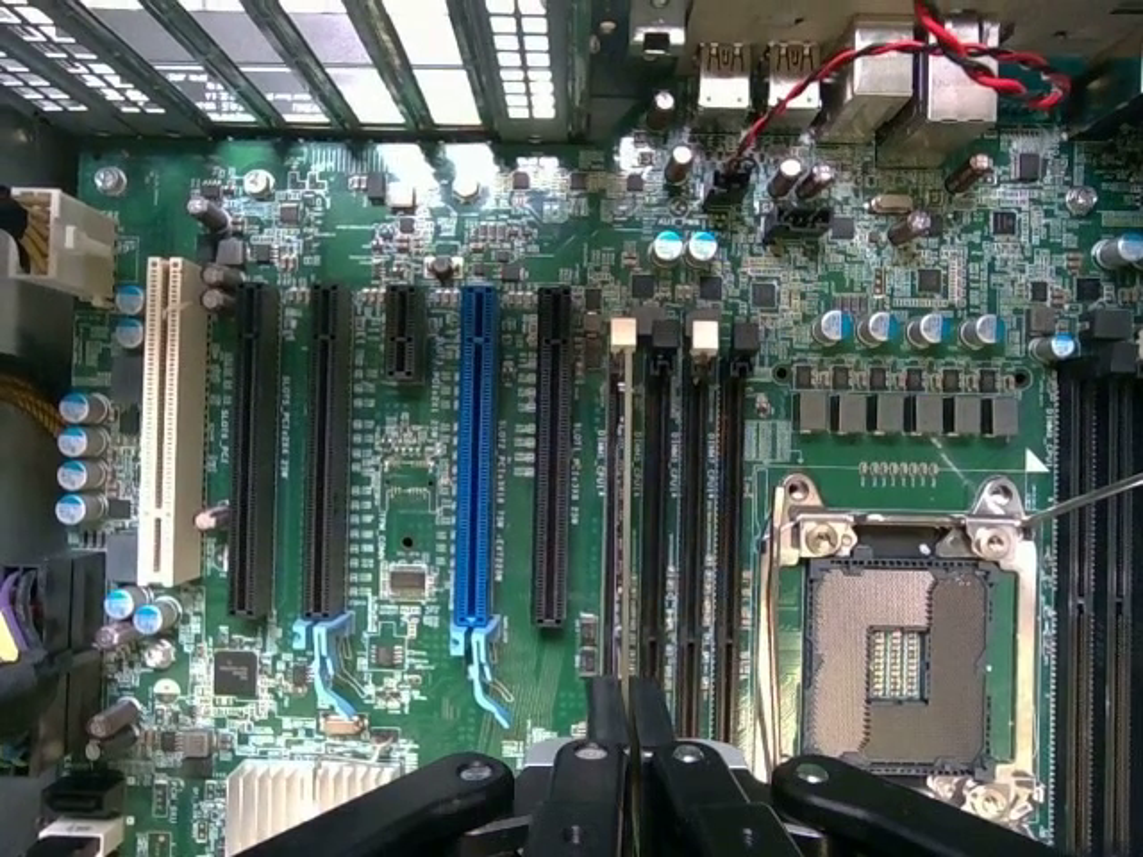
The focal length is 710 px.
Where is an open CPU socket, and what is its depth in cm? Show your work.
Pixel: (902, 652)
Endpoints: (759, 647), (1036, 652)
Size in the image = sqrt((1036 - 759)**2 + (652 - 647)**2) = 277 px
Real size ~ 7.8 cm
Distance = focal length * real size / size in the image = 710 * 7.8 / 277 = 20.0 cm
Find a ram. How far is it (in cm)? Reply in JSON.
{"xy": [620, 536], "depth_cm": 19.5}
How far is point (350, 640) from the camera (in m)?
0.20
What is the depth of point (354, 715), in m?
0.19
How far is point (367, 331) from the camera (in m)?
0.20
